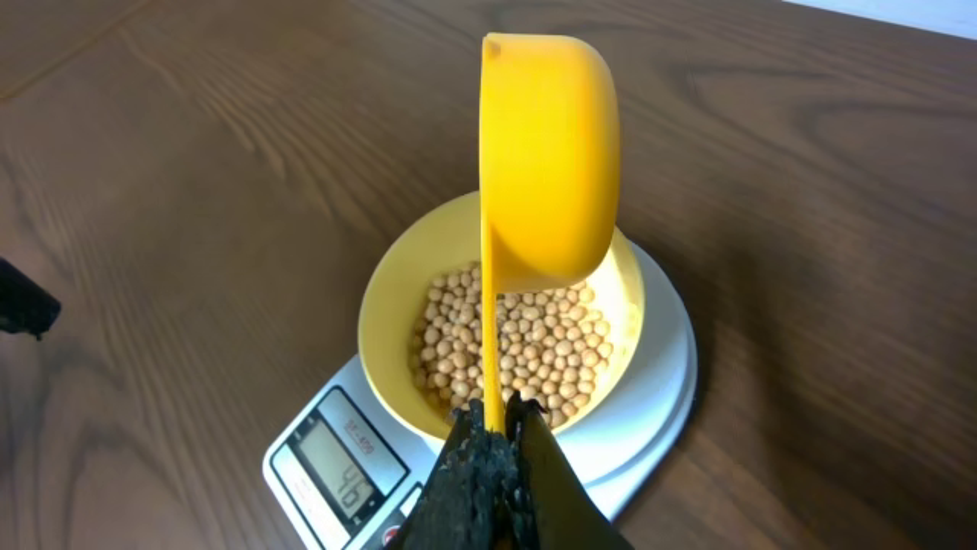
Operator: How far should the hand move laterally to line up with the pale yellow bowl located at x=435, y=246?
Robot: left: 2.4 cm
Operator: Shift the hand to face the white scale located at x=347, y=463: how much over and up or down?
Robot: left: 6.9 cm / down: 12.0 cm
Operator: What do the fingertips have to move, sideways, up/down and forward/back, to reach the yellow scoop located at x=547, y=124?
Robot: right: 1.3 cm / up: 5.6 cm / forward: 3.4 cm
